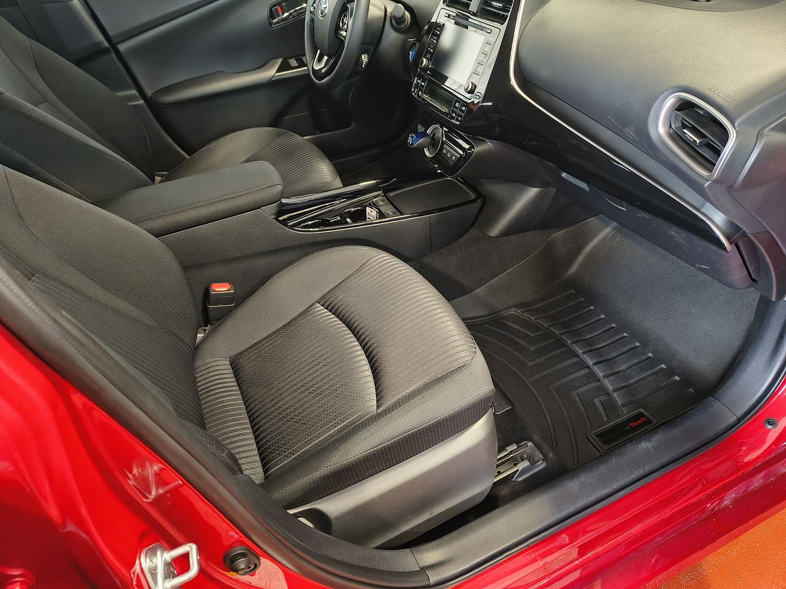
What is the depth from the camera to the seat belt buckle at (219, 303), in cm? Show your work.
Edge pixels: (213, 282), (213, 324)
True span parallel to the image plane ≈ 7.9 cm
Span in pixels = 324 - 282 = 42 px
Focal length ≈ 540 px
Depth = focal length × true span / span in pixels = 540 × 7.9 / 42 = 101.6 cm
